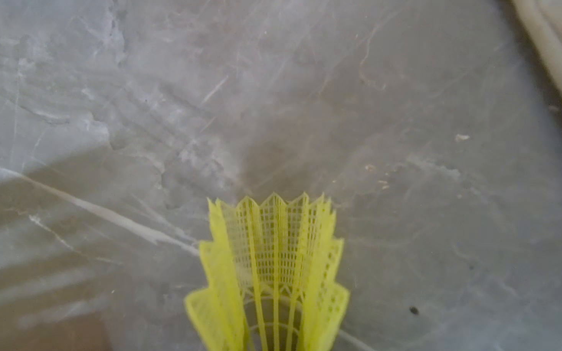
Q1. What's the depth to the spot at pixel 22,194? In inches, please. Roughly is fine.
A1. 5 inches.

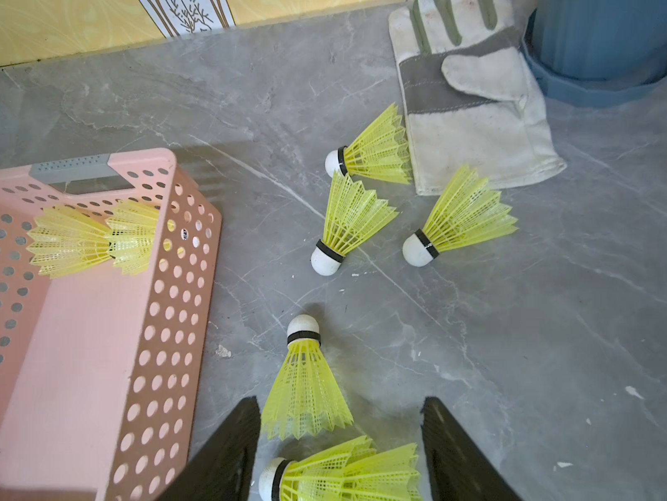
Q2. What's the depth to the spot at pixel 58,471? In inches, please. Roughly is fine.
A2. 9 inches.

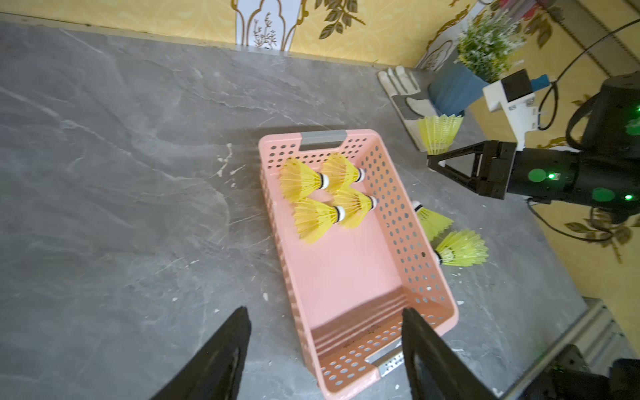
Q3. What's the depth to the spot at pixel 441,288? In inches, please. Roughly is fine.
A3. 12 inches.

